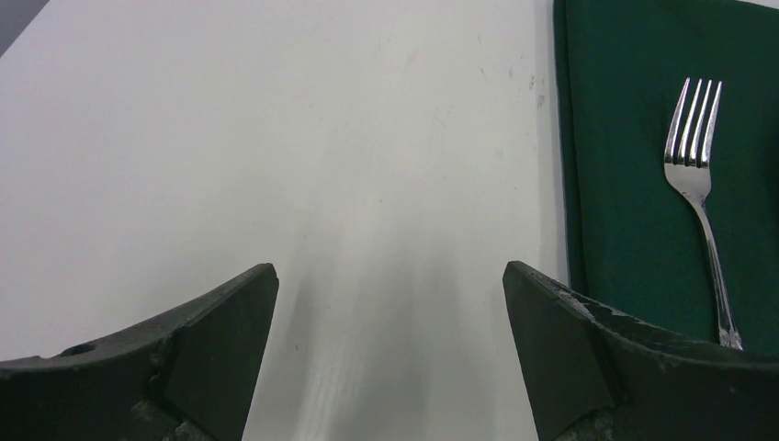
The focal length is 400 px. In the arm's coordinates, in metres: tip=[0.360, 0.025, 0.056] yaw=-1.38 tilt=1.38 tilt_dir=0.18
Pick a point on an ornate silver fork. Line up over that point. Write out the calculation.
Ornate silver fork: at (688, 175)
Going straight down, the gripper lands at: (388, 305)
Error right in the image ≈ 0.167 m
Error up in the image ≈ 0.071 m
Image right, in the arm's axes = (cos(yaw), sin(yaw)) = (cos(-1.38), sin(-1.38)) = (0.190, -0.982)
Image up, in the arm's axes = (-sin(yaw), cos(yaw)) = (0.982, 0.190)
Move = error right * image right + error up * image up = 0.167 * (0.190, -0.982) + 0.071 * (0.982, 0.190) = (0.101, -0.151) m
New position = tip + move = (0.360, 0.025) + (0.101, -0.151) = (0.461, -0.126) m
Length of the move = sqrt(0.101^2 + (-0.151)^2) = 0.182 m
Lined up before the move (within 0.02 m)? 0.182 >= 0.02, so no
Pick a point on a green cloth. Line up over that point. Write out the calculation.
Green cloth: at (634, 45)
Going straight down, the gripper lands at: (388, 305)
Error right in the image ≈ 0.166 m
Error up in the image ≈ 0.173 m
Image right, in the arm's axes = (cos(yaw), sin(yaw)) = (cos(-1.38), sin(-1.38)) = (0.190, -0.982)
Image up, in the arm's axes = (-sin(yaw), cos(yaw)) = (0.982, 0.190)
Move = error right * image right + error up * image up = 0.166 * (0.190, -0.982) + 0.173 * (0.982, 0.190) = (0.201, -0.130) m
New position = tip + move = (0.360, 0.025) + (0.201, -0.130) = (0.561, -0.105) m
Length of the move = sqrt(0.201^2 + (-0.130)^2) = 0.239 m
Lined up before the move (within 0.02 m)? 0.239 >= 0.02, so no
